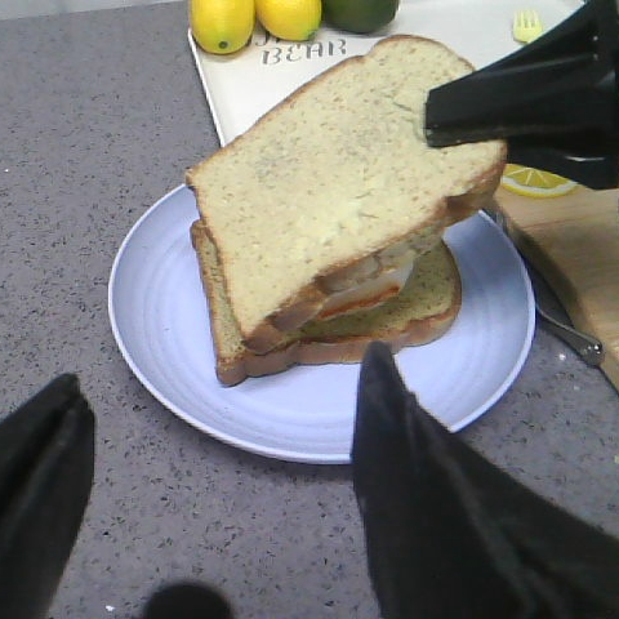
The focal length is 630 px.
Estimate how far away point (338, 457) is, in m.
0.271
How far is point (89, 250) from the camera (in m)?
0.413
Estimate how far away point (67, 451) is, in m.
0.101
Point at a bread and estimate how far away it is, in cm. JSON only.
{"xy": [325, 200], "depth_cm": 29.3}
